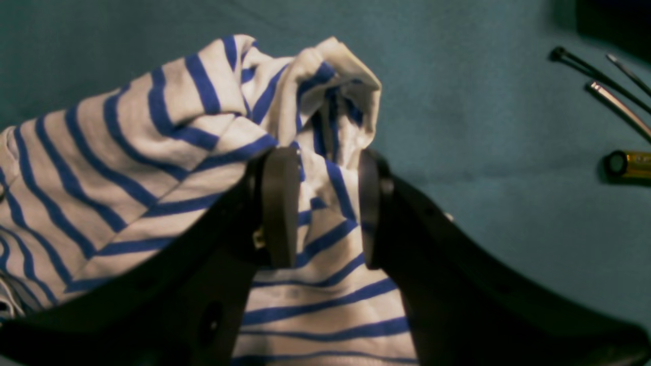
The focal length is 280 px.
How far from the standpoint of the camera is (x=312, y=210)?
0.439ft

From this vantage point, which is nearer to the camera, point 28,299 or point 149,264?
point 149,264

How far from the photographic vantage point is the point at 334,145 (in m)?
0.140

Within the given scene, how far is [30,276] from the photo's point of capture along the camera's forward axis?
14.0 centimetres

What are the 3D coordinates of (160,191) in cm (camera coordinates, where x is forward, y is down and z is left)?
(12.6, 0.4, 7.5)

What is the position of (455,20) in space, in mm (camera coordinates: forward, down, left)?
(147, -86, -69)

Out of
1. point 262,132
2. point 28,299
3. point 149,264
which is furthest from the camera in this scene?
point 28,299

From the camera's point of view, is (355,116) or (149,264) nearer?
(149,264)

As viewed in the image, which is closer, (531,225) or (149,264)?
(149,264)

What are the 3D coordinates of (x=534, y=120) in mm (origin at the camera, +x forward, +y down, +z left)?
(149, -34, -112)

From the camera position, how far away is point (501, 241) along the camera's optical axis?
0.152 meters

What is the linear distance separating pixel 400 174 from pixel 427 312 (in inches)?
3.49

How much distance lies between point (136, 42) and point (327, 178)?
129 mm

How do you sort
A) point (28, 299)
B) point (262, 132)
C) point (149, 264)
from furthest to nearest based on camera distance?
1. point (28, 299)
2. point (262, 132)
3. point (149, 264)

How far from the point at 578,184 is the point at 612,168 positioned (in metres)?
0.019

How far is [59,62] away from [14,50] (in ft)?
0.094

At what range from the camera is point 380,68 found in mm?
148

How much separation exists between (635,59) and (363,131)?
0.157 m

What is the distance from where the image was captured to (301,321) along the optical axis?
131mm

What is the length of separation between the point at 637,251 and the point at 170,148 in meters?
0.247

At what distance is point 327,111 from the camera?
138 millimetres

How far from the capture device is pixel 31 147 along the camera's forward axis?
132 millimetres

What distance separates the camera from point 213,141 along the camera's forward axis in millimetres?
112
